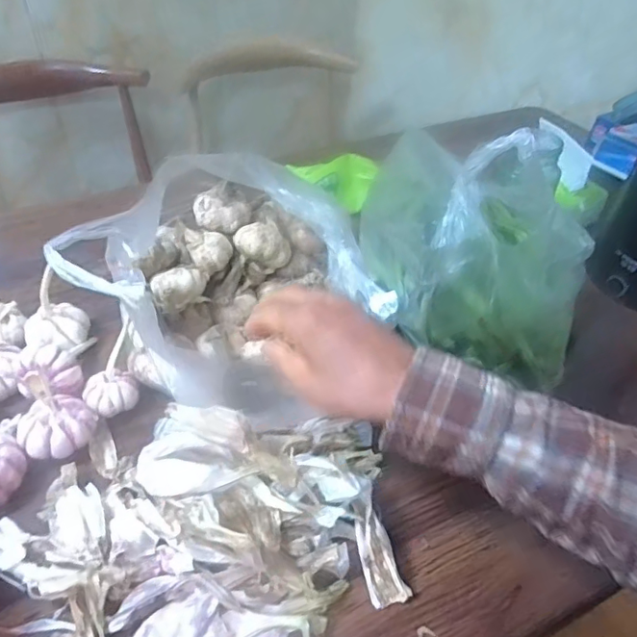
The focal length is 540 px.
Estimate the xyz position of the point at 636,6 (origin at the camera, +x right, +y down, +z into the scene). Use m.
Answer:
(0.494, -0.485, 0.842)

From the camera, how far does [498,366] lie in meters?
0.39

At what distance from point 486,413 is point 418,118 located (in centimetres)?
119.7

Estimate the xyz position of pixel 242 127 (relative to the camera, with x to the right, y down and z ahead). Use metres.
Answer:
(-0.201, -0.502, 1.427)

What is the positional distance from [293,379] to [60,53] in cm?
114.9

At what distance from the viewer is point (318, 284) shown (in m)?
0.51

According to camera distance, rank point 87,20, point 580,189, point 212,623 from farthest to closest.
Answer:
1. point 87,20
2. point 580,189
3. point 212,623

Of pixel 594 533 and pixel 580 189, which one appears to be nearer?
pixel 594 533

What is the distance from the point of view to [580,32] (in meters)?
0.94

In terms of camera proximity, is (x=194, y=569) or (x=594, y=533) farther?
(x=194, y=569)

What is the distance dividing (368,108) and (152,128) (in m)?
0.58

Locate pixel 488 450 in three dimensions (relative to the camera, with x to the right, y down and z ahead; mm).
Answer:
(94, 73, 299)

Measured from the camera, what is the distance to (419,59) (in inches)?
50.63

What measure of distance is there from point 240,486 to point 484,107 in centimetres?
107.9

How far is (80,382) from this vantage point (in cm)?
47.4

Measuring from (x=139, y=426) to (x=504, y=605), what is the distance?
0.32m

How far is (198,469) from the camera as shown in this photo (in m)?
0.36

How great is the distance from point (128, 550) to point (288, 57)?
1.09 meters

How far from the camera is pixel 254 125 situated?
1.44 m

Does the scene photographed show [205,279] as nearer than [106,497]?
No

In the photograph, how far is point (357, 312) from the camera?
1.120 ft

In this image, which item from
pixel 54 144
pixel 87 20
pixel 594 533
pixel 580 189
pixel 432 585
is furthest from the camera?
pixel 54 144

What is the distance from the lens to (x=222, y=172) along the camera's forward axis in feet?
1.55
